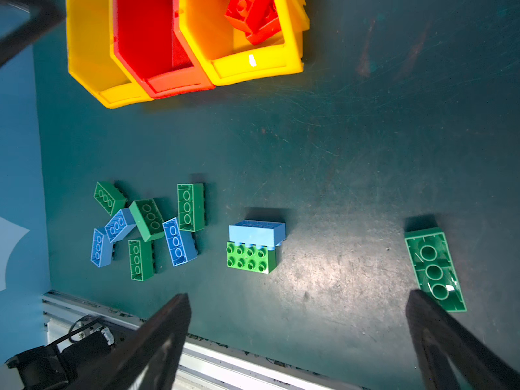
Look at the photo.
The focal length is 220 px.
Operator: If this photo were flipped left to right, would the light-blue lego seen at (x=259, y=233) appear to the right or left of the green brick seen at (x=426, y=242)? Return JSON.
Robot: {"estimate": "right"}
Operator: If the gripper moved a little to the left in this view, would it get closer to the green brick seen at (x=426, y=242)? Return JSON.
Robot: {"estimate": "no"}
